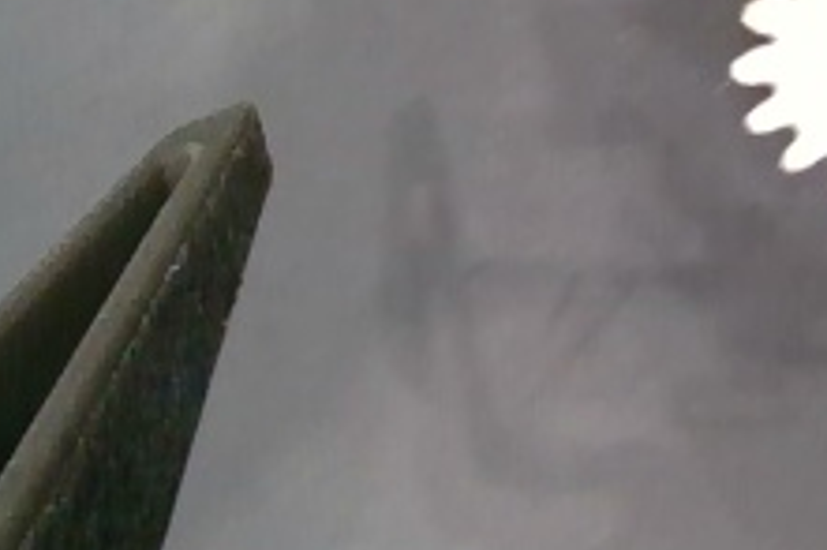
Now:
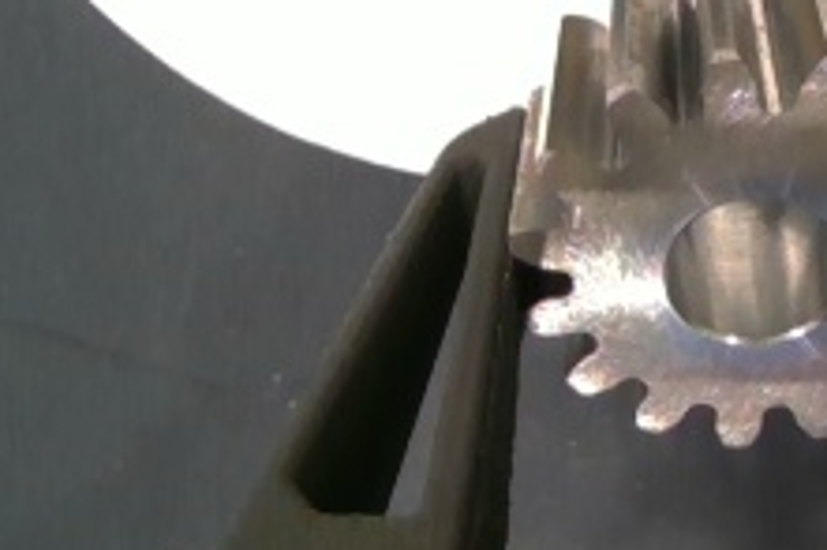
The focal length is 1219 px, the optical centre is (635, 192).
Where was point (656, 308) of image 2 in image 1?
moved
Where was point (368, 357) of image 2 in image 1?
on the gripper
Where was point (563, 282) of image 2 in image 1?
on the gripper
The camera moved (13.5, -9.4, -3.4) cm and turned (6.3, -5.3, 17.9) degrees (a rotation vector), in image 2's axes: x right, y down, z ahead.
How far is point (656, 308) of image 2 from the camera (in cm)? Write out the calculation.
In image 1: it moved, so can't triangulate
Depth ~ 10.7 cm
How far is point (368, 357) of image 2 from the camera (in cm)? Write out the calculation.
In image 1: it moves with the camera, so can't triangulate
Depth ~ 8.9 cm
